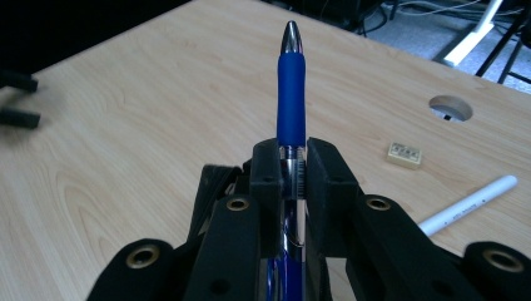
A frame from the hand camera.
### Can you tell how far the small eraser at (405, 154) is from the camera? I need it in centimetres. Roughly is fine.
29

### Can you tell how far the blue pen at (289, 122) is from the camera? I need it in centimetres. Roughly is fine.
10

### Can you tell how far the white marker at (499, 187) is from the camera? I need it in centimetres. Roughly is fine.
26

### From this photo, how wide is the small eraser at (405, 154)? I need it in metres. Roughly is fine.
0.02

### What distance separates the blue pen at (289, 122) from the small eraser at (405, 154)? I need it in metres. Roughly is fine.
0.24

